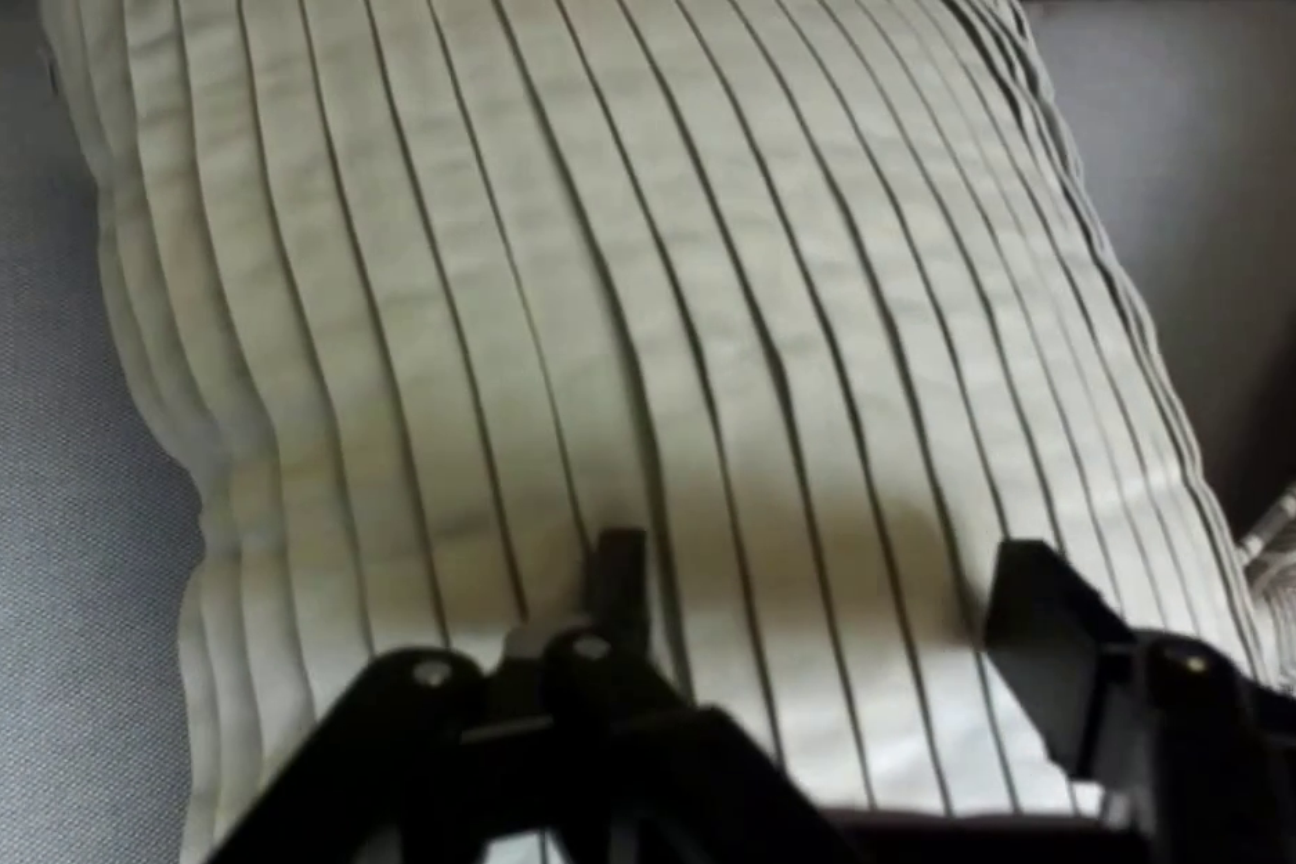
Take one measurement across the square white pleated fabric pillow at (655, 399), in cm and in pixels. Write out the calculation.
Physical size ≈ 23.0 cm
Edges: (158, 434), (1159, 364)
Size in the image = √((1159 − 158)² + (434 − 364)²) = 1003 px
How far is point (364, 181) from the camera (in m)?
0.200
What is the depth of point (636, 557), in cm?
15.1
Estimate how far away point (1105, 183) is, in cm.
42.9
